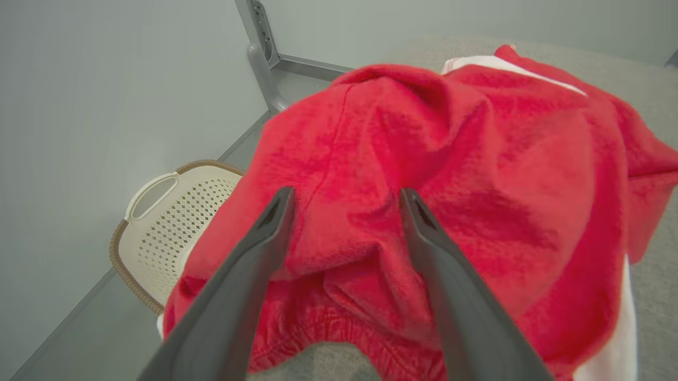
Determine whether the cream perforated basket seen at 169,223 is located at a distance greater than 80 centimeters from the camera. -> no
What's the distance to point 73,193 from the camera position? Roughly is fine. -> approx. 38 centimeters
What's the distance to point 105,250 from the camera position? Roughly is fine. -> approx. 45 centimeters
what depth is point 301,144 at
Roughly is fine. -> approx. 12 centimeters
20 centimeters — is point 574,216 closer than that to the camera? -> yes
